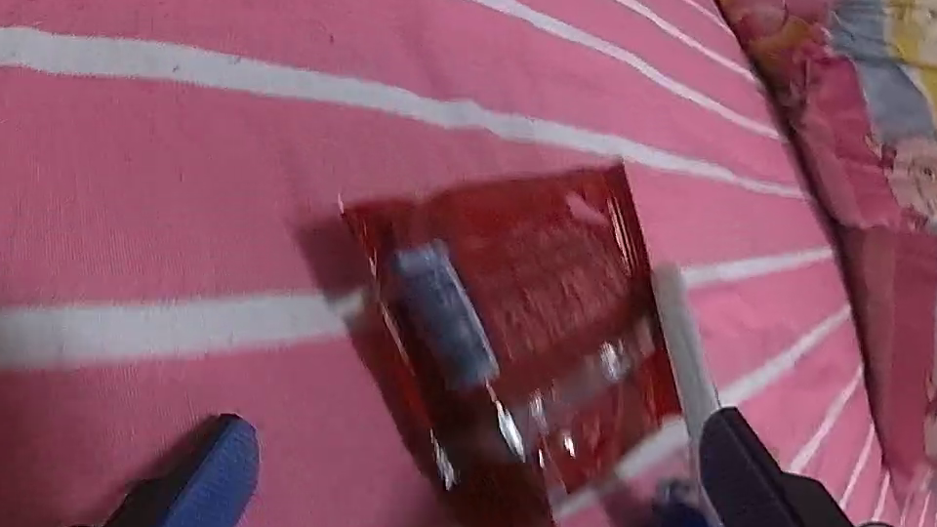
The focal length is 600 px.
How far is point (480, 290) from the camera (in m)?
0.143
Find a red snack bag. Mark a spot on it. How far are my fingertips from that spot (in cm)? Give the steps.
Where the fingertips would meet: at (479, 411), depth ≈ 13.1 cm
Red snack bag: at (519, 348), depth ≈ 14.4 cm
Ahead = object depth − fingertip depth = 14.4 − 13.1 = 1.3 cm
Right of the fingertips ≈ 1.0 cm
Down from the fingertips ≈ -1.2 cm
Straight-line distance = √(ahead² + right² + down²) = √(1.3² + 1.0² + (-1.2)²) = 2.0 cm
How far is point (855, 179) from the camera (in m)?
0.533
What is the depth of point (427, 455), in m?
0.144
